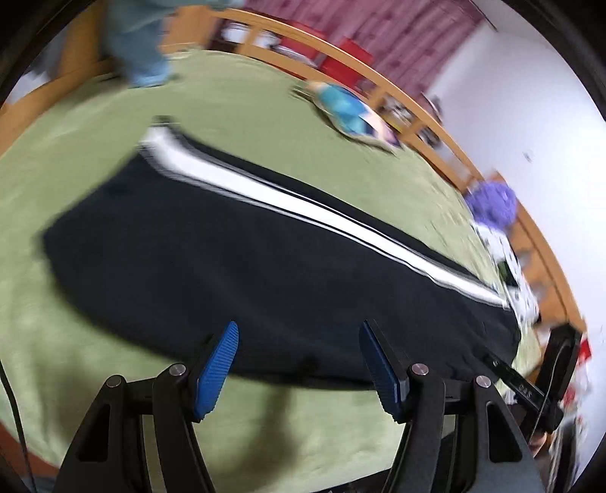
(1) Estimate depth: the surface at (x=489, y=264).
Solution: 83.8 cm
(2) Estimate depth: the surface at (x=452, y=295).
Solution: 36.3 cm
(3) Estimate depth: the surface at (x=219, y=256).
Solution: 18.2 cm
(4) Estimate depth: the surface at (x=175, y=350).
Solution: 12.9 cm
(5) Estimate depth: the surface at (x=230, y=276).
Solution: 17.8 cm
(6) Estimate depth: the surface at (x=261, y=237).
Solution: 21.4 cm
(7) Tell me how far into the scene the surface at (x=442, y=239) sits, measured from the camera.
Solution: 54.8 cm
(8) what's the real distance the surface at (x=261, y=237) to the surface at (x=219, y=256)
Solution: 4.8 cm
